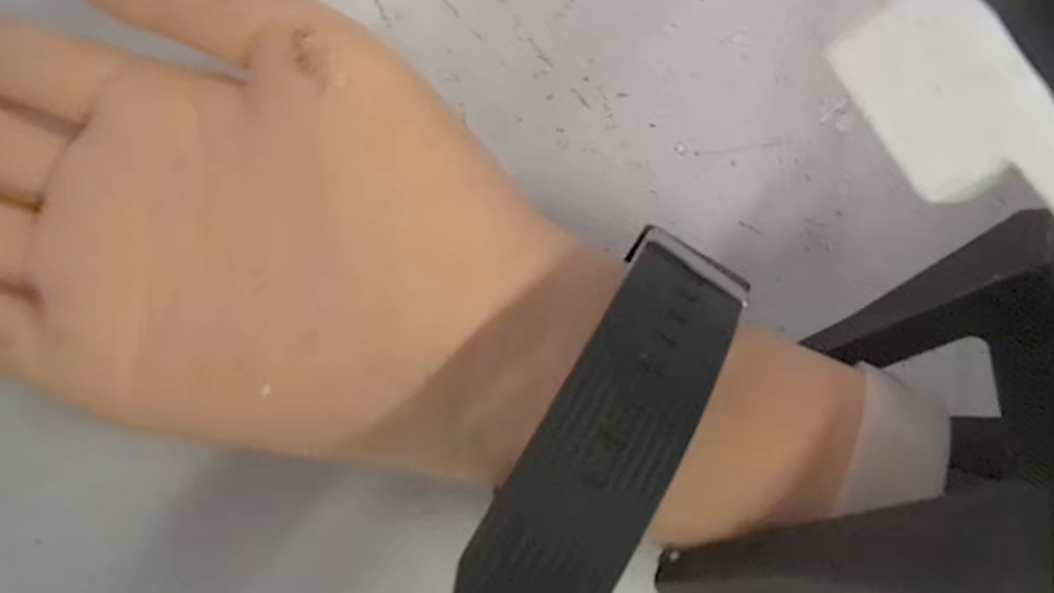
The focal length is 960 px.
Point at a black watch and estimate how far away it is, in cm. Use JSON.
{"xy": [601, 461], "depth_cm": 15.8}
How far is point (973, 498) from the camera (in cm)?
14.6
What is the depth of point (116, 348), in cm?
18.4
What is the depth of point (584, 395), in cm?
16.1
